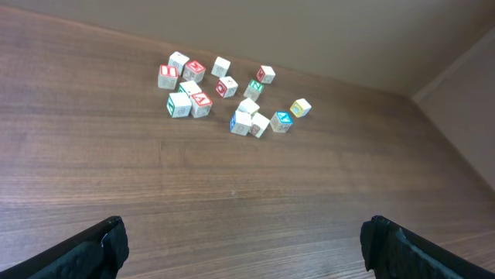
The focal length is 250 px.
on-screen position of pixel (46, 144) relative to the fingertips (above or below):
above
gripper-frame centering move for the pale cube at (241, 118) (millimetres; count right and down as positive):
(-11, 92)
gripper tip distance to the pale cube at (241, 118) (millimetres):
361
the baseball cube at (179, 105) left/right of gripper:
left
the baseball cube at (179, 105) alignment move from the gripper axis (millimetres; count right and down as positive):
(-111, 58)
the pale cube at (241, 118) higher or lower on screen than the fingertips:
higher
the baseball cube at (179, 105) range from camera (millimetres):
412
